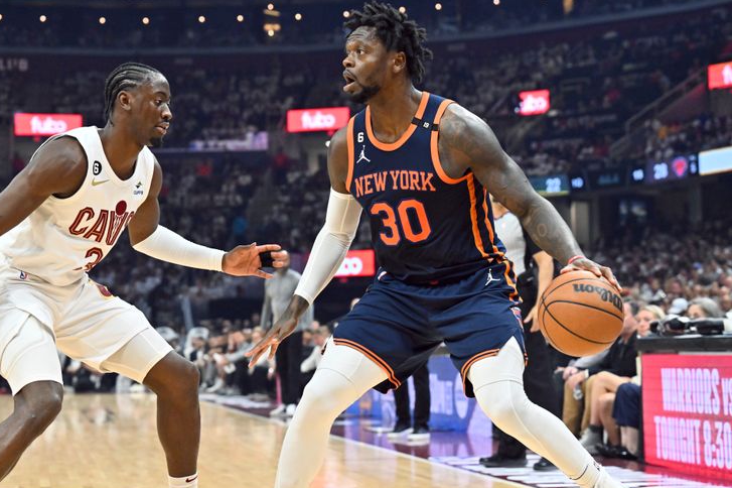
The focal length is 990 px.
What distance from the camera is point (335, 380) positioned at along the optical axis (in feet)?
12.8

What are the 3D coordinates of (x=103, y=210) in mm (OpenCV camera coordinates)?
(-1172, -151, 4444)

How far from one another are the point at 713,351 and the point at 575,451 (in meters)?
3.15

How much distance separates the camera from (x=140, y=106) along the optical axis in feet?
14.7

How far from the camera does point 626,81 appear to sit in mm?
32873

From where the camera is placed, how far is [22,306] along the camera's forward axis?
13.9ft

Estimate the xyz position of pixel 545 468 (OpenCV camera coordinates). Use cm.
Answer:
(124, 155, 685)

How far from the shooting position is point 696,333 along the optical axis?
22.9ft

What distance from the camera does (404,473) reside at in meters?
7.15

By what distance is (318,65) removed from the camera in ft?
131

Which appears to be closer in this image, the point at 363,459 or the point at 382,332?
the point at 382,332

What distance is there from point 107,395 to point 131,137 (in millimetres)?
16725

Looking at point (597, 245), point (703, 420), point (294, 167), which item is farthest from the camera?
point (294, 167)

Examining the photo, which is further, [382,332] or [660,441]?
[660,441]

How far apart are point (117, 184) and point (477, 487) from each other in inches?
122

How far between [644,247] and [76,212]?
81.0 ft

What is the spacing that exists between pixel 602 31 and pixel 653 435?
31.1 meters

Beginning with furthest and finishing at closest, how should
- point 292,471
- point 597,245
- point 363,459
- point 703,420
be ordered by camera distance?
point 597,245
point 363,459
point 703,420
point 292,471

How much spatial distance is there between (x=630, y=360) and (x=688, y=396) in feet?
4.16

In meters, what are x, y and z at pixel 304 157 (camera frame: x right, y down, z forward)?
(-2.38, -3.33, 38.44)

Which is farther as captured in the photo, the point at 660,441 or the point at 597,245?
the point at 597,245

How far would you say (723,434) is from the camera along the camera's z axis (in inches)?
253

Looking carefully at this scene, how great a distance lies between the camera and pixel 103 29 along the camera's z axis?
131ft
